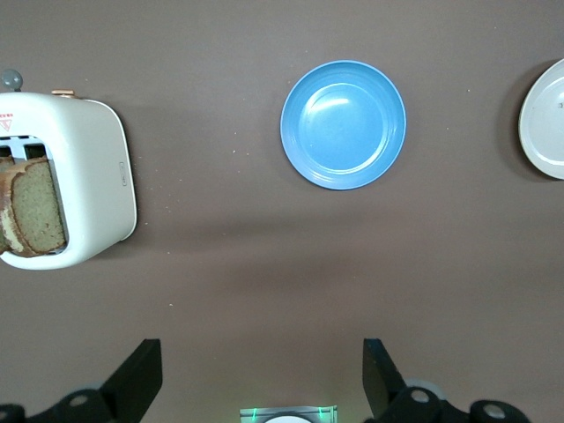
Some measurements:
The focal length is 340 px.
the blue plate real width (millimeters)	199
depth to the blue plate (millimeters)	551
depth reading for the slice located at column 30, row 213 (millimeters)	379
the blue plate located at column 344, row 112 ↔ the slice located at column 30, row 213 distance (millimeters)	449
